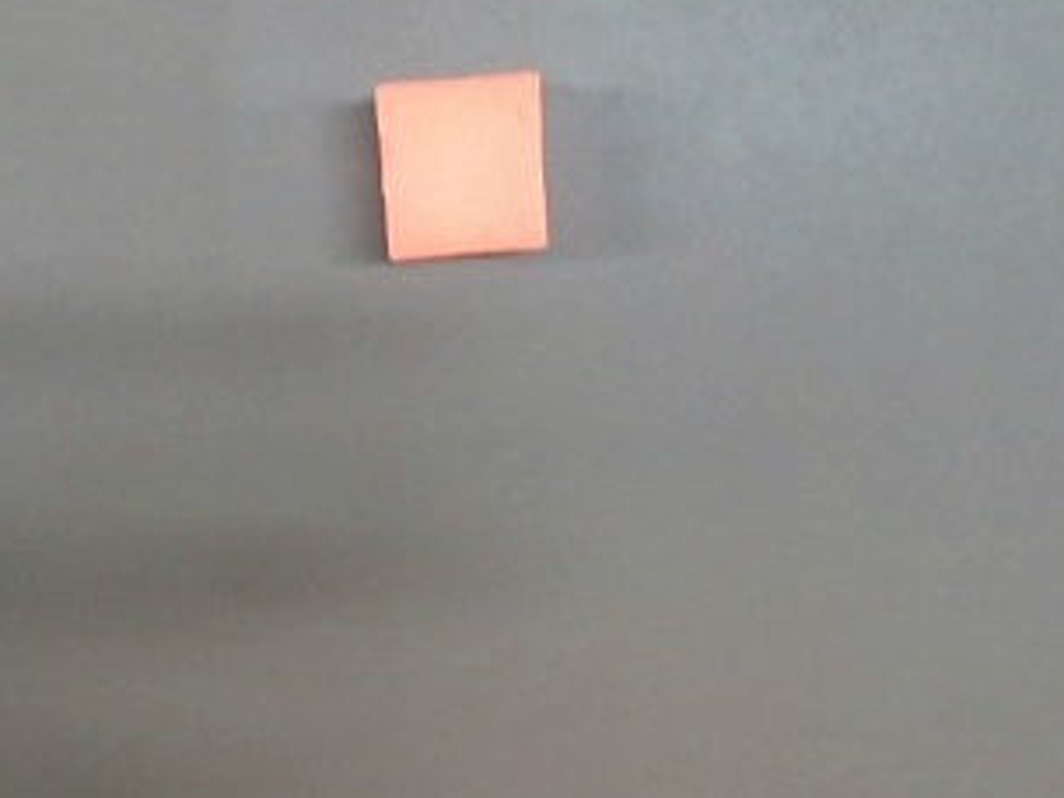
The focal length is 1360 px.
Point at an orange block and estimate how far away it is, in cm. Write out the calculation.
Position in the image: (456, 138)
Edge pixels: (457, 77), (471, 255)
Size in the image = √((471 − 457)² + (255 − 77)²) = 179 px
Actual size ≈ 6.3 cm
Depth = focal length × actual size ÷ size in the image = 1360 × 6.3 ÷ 179 = 47.9 cm
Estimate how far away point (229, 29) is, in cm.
53.7
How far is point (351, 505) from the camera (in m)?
0.578
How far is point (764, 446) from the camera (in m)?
0.571
